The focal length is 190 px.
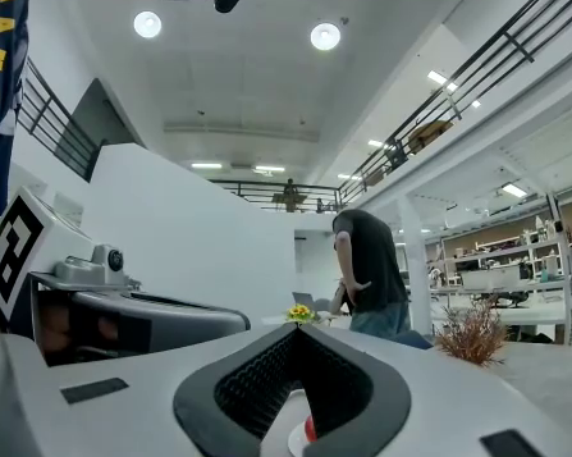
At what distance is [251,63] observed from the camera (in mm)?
3797

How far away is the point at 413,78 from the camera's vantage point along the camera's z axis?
3087 mm

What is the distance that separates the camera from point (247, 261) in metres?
3.19

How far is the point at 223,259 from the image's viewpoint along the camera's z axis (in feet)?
10.02

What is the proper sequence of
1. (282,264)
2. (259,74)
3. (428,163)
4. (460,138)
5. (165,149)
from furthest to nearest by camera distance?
(165,149), (259,74), (282,264), (428,163), (460,138)

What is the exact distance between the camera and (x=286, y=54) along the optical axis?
3.59 meters

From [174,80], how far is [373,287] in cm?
626.4

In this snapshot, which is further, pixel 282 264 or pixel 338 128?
pixel 338 128

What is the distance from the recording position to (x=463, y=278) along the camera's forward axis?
186.8 centimetres

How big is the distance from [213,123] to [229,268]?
4.73m

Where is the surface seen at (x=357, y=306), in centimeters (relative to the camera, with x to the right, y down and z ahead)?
(41.7, 45.9, 103.8)

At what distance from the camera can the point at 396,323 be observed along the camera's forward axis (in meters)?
0.94

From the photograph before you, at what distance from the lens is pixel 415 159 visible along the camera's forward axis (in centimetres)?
254.9

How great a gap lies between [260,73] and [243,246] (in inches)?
167.03

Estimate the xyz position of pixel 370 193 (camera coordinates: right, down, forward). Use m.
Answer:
(1.774, -0.734, 3.813)

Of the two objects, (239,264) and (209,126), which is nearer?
(239,264)

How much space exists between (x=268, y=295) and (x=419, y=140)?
3.89 meters

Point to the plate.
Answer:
(294, 443)
